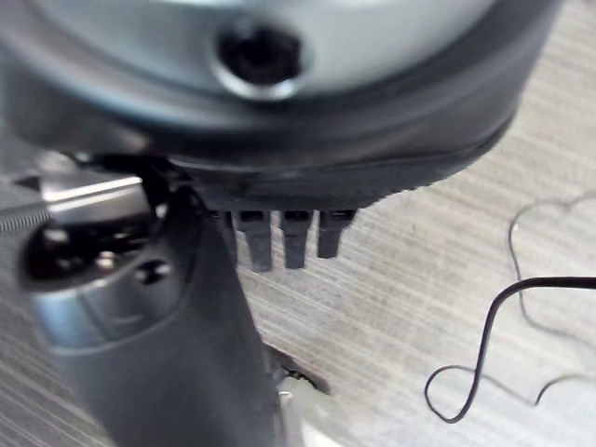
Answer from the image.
What's the depth to point (250, 240)?
13.5 centimetres
Estimate how far from the lens point (192, 175) is.
6.1 centimetres
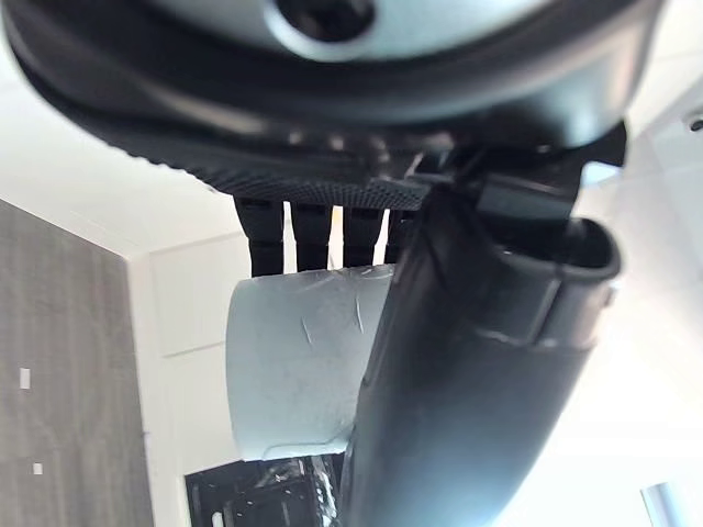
What's the depth to point (369, 348)?
11.1 centimetres
Estimate how far from the lens point (545, 275) is.
5.0 centimetres
